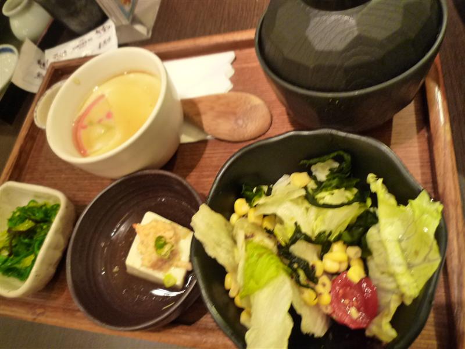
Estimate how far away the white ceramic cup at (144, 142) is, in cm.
25.6
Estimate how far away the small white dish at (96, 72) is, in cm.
25.6
